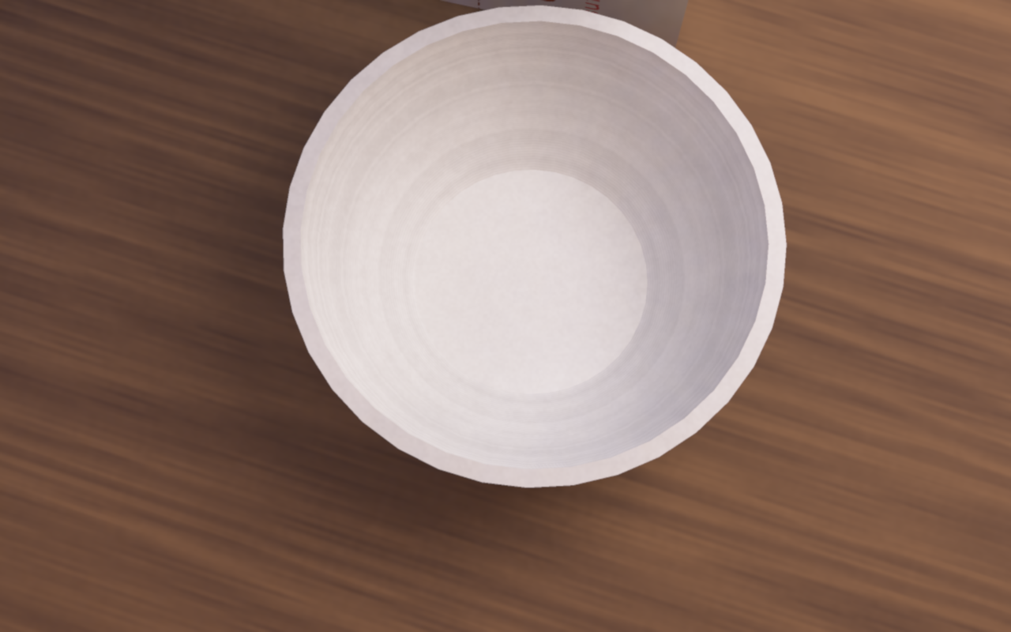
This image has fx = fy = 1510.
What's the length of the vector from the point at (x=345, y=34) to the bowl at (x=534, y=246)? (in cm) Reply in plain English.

The segment joining the point at (x=345, y=34) and the bowl at (x=534, y=246) has a length of 5.9 cm.

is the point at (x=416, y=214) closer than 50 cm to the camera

yes

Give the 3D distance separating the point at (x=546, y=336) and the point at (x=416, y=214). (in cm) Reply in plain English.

The 3D distance between the point at (x=546, y=336) and the point at (x=416, y=214) comes to 3.4 cm.

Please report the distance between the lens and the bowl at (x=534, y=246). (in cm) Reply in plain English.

The camera is separated from the bowl at (x=534, y=246) by 28.7 cm.

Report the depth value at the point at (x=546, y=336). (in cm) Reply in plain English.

The point at (x=546, y=336) lies at roughly 28.2 cm from the camera.

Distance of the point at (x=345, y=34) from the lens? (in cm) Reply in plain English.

Relative to the camera, the point at (x=345, y=34) sits at a depth of 30.2 cm.

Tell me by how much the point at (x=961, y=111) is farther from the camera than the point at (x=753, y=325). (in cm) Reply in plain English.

Relative to the camera, the point at (x=961, y=111) is deeper than the point at (x=753, y=325) by 4.3 cm.

